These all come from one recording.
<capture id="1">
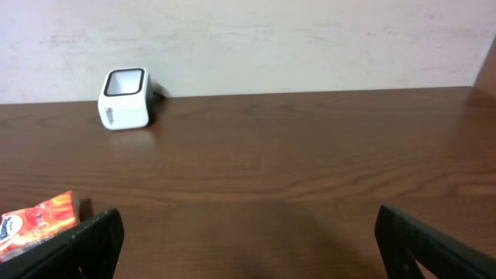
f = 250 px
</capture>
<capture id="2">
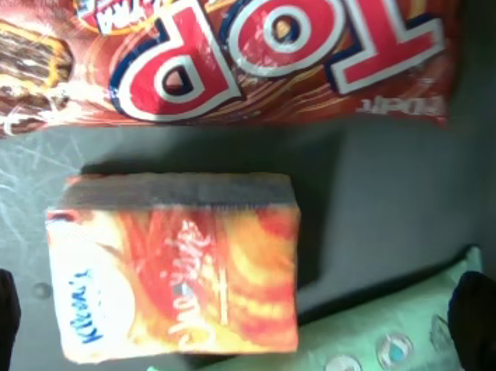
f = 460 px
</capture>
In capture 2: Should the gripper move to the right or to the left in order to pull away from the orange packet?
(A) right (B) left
A
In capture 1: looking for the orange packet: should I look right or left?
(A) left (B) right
A
